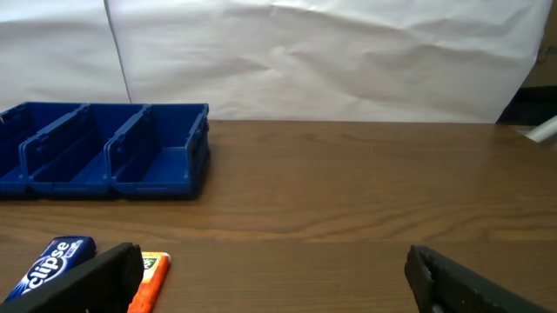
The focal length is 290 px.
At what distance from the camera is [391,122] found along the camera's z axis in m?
0.625

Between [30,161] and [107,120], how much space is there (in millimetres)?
140

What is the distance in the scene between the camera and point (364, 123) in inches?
24.16

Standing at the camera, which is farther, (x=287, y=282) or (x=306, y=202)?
(x=306, y=202)

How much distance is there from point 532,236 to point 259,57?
0.491 metres

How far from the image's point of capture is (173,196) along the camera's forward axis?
1.266ft

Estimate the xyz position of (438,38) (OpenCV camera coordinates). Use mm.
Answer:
(305, -228, 535)

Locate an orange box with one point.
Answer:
[150, 271]

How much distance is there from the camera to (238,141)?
0.531m

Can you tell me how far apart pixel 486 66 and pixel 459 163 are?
23.5 cm

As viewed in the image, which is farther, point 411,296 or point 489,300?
point 411,296

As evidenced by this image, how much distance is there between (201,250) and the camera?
308 mm

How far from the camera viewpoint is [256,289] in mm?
270

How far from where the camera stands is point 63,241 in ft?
0.936

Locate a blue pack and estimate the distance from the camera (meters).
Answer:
[52,260], 0.263 meters

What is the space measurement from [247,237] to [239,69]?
35.6 cm

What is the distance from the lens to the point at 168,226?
0.339m

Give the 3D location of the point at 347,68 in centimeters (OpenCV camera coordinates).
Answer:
(14.0, -18.0, 56.3)

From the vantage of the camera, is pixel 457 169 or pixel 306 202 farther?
pixel 457 169

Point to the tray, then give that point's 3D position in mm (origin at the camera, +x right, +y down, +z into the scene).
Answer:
(161, 165), at (-182, 10, 447)
